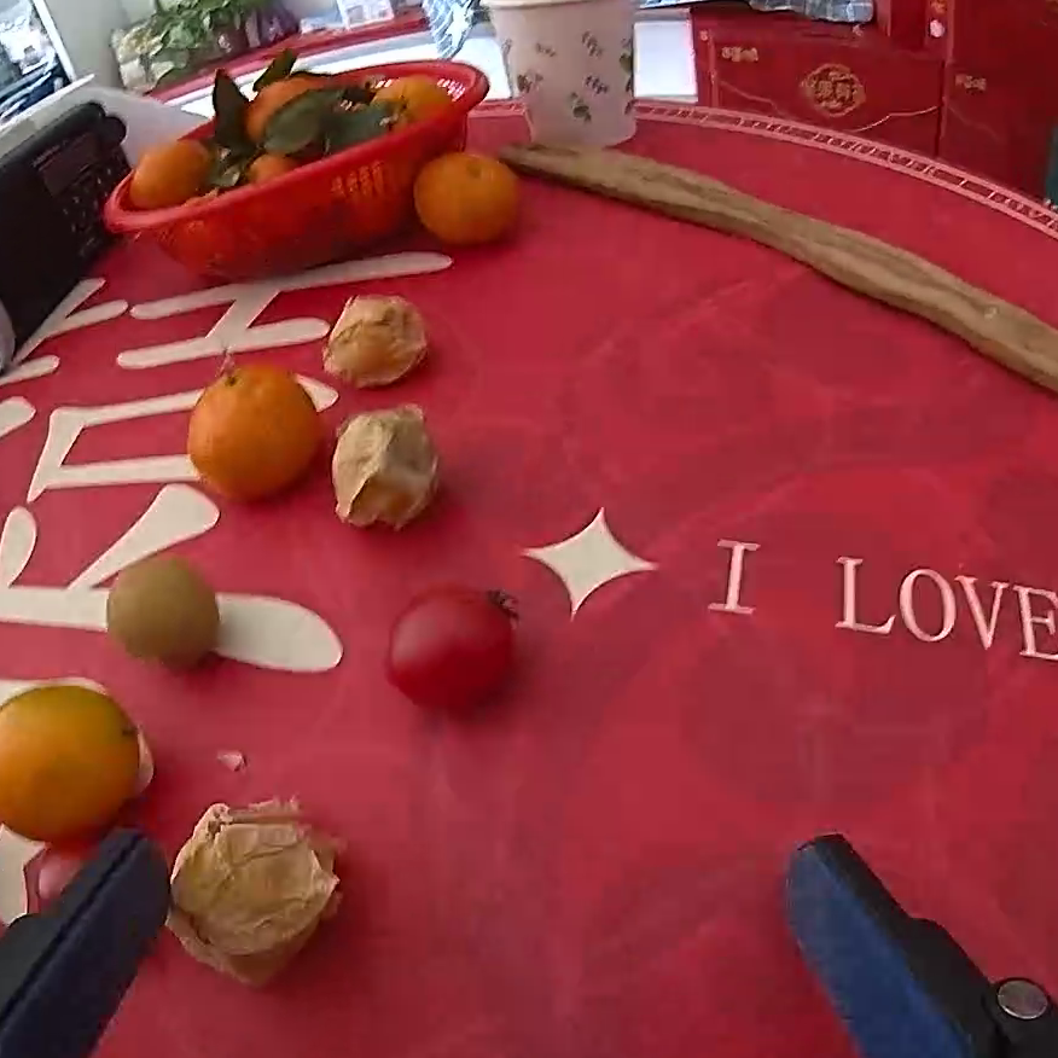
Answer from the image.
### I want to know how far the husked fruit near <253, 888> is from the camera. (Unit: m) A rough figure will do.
About 0.11 m.

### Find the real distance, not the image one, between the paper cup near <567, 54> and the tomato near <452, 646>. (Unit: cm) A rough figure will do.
~28 cm

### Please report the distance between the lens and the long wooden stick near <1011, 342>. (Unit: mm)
About 164 mm.

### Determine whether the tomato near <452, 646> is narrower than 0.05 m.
yes

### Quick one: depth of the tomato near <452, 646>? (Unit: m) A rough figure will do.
About 0.13 m from the camera.

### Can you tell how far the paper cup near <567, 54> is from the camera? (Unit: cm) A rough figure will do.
Around 25 cm.

